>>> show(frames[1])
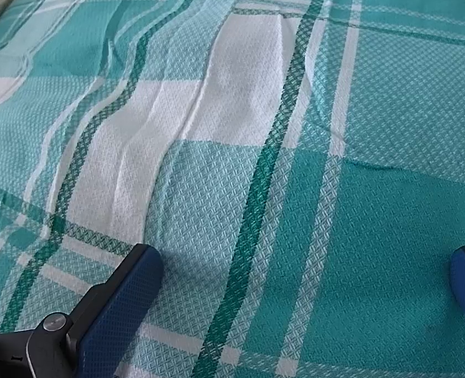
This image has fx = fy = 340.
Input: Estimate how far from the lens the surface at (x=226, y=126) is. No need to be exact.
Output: about 12 cm
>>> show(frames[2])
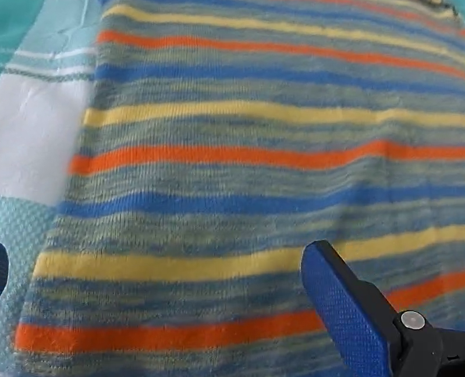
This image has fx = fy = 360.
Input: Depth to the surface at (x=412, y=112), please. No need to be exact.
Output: about 20 cm
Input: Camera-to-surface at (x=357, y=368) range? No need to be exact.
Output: about 8 cm
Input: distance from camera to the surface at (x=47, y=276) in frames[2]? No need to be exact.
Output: about 11 cm
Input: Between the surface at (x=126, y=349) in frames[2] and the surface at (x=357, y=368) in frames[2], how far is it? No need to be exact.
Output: about 8 cm
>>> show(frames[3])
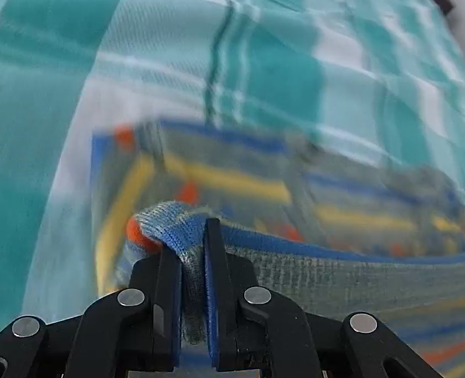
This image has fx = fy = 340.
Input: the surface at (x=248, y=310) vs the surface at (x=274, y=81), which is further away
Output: the surface at (x=274, y=81)
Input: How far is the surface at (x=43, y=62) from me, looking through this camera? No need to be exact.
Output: about 16 cm
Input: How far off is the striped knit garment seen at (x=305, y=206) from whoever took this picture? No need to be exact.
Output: about 22 cm
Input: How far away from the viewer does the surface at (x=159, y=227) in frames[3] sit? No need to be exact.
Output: about 12 cm
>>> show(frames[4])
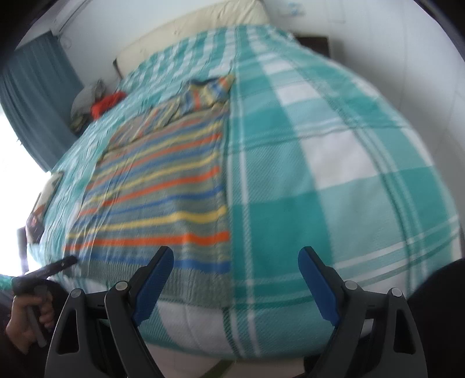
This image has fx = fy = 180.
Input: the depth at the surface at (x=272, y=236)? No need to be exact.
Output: about 16 cm
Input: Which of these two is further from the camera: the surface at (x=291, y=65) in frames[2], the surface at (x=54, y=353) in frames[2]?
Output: the surface at (x=291, y=65) in frames[2]
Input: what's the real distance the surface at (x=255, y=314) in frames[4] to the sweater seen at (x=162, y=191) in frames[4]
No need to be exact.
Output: about 18 cm
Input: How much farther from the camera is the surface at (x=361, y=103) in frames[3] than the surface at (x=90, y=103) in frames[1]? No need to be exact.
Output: 14 cm
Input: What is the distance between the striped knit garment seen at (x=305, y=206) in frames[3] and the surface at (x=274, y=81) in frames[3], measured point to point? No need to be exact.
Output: about 9 cm
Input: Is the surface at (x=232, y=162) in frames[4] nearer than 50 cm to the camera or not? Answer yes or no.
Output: yes
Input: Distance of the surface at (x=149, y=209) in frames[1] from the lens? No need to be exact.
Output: about 11 cm
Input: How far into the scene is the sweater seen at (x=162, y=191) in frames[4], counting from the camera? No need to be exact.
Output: about 22 cm
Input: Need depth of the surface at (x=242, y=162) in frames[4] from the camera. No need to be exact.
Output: about 21 cm
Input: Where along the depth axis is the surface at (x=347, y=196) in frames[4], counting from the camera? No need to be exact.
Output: about 15 cm
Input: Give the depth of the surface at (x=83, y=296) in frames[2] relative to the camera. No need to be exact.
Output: about 11 cm
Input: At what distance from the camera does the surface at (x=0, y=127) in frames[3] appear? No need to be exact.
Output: about 14 cm
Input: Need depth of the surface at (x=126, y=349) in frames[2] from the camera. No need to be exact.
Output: about 11 cm
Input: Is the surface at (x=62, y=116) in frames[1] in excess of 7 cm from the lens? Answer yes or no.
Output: yes
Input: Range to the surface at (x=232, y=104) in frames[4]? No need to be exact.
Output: about 31 cm
